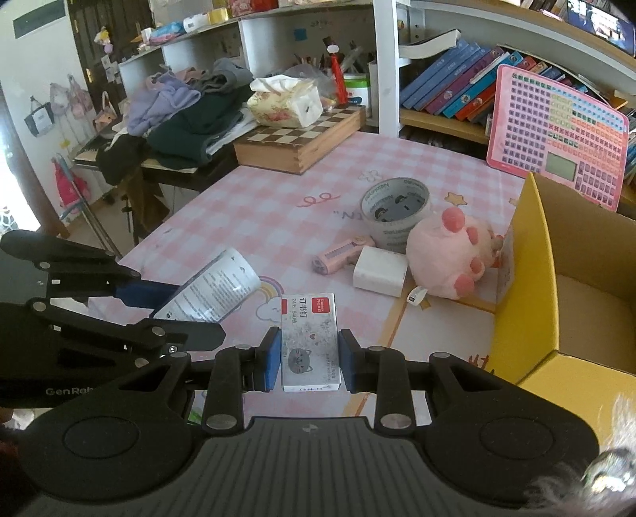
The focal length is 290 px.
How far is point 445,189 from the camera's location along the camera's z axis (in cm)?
42.3

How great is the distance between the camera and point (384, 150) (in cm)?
52.9

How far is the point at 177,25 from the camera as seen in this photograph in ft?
2.317

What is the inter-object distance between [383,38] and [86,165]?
1.043 meters

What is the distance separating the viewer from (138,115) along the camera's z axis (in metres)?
0.615

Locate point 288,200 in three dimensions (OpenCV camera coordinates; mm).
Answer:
(-28, -96, 436)

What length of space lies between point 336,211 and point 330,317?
0.273m

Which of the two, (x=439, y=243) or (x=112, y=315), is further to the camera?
(x=112, y=315)

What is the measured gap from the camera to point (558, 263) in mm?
270

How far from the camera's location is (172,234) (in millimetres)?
412

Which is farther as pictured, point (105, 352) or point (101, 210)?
point (101, 210)

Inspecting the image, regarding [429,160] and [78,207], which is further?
[78,207]

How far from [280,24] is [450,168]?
2.338ft

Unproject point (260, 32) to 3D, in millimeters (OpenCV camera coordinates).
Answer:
(-135, -675, 662)

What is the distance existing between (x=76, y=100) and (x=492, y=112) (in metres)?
2.638

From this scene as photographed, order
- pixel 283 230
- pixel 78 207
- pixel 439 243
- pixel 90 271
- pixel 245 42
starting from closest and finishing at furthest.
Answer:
pixel 90 271 < pixel 439 243 < pixel 283 230 < pixel 245 42 < pixel 78 207

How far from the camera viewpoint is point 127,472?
36mm

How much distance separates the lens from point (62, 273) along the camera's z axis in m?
0.125

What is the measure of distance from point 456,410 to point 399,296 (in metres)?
0.237

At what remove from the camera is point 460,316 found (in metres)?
0.266

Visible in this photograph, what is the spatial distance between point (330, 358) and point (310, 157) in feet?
1.370

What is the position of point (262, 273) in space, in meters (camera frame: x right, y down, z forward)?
(-0.051, 0.009, 0.336)

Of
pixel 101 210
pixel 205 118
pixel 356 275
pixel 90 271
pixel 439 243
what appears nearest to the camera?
pixel 90 271
